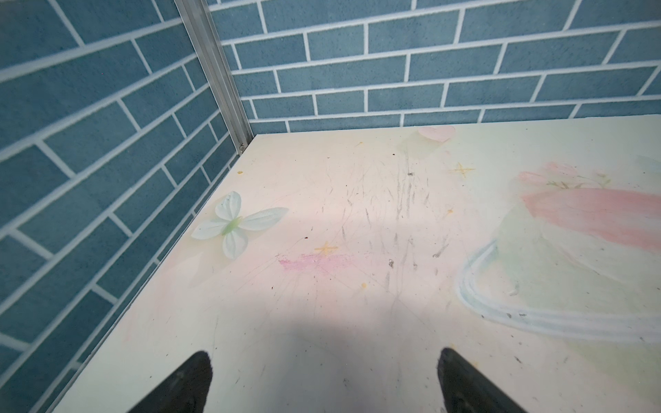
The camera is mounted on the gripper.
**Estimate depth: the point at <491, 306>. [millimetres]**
Somewhere near 181 millimetres.

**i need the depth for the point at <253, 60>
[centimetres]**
It's roughly 39.8 centimetres from the lens.

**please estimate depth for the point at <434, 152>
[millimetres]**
Approximately 325 millimetres.

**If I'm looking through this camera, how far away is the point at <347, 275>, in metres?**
Estimated at 0.217 metres.

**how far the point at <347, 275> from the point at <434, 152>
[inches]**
About 8.7 inches apart.

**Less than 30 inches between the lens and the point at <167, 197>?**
Yes

